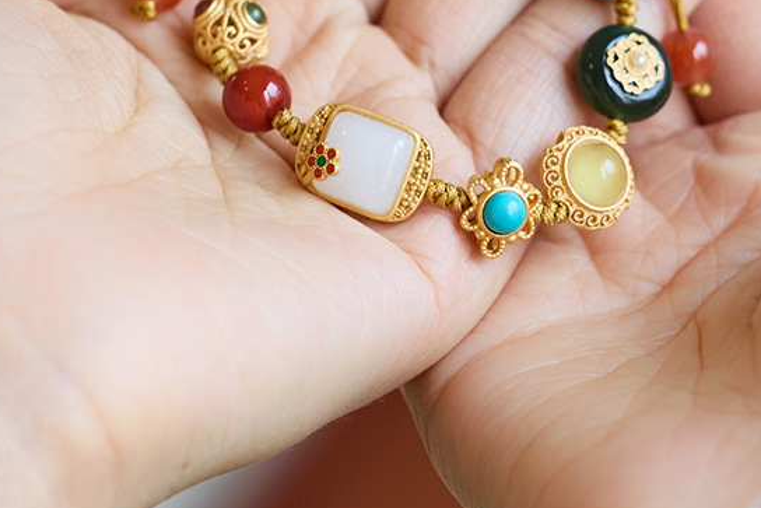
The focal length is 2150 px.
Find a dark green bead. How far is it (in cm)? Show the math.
Position in the image: (612, 84)
Opposite edges: (586, 42), (655, 114)
Size in the image = √((655 - 586)² + (114 - 42)²) = 100 px
Physical size ≈ 1.3 cm
Distance = focal length × physical size / size in the image = 2150 × 1.3 / 100 = 27.9 cm
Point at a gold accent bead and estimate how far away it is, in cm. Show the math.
Position in the image: (588, 175)
Opposite edges: (568, 129), (610, 226)
Size in the image = √((610 - 568)² + (226 - 129)²) = 106 px
Physical size ≈ 1.3 cm
Distance = focal length × physical size / size in the image = 2150 × 1.3 / 106 = 26.4 cm
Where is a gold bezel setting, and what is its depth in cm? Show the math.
Position in the image: (319, 140)
Opposite edges: (298, 139), (427, 188)
Size in the image = √((427 - 298)² + (188 - 139)²) = 138 px
Physical size ≈ 1.7 cm
Distance = focal length × physical size / size in the image = 2150 × 1.7 / 138 = 26.5 cm
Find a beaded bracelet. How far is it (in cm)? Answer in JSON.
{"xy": [393, 147], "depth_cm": 26.1}
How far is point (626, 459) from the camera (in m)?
0.231
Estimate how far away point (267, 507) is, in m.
0.364
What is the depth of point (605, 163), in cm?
26.8
